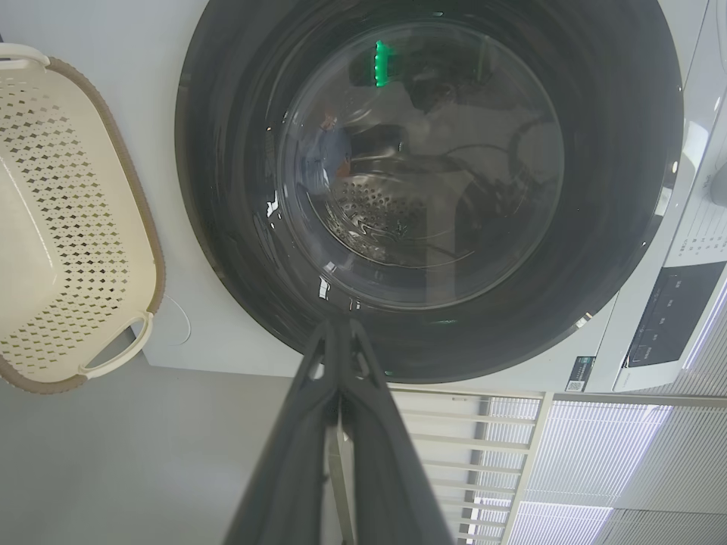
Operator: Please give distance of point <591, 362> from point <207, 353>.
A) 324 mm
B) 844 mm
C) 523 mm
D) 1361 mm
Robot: C
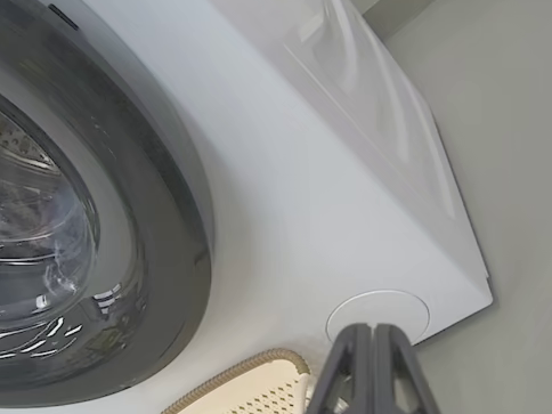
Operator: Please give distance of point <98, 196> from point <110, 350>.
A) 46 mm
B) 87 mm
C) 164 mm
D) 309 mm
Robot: C
